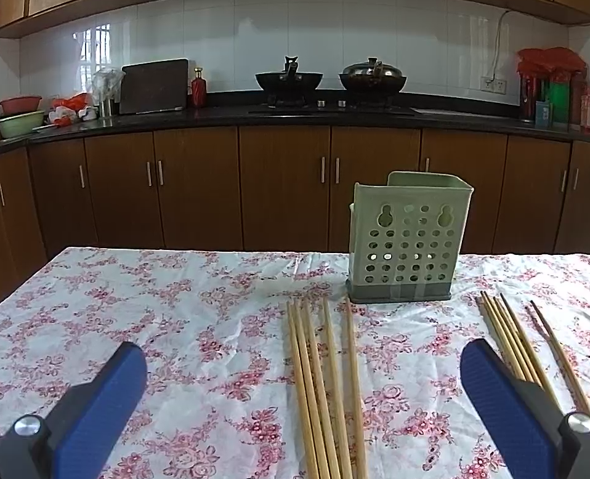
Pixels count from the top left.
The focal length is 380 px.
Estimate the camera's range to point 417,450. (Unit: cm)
Roughly 24 centimeters
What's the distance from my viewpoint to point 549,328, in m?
Roughly 0.35 meters
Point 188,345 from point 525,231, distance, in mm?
Roughly 1730 millimeters
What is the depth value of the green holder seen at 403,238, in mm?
Roughly 402 millimeters
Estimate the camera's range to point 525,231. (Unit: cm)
Roughly 158 centimeters
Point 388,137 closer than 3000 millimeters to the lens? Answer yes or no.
Yes
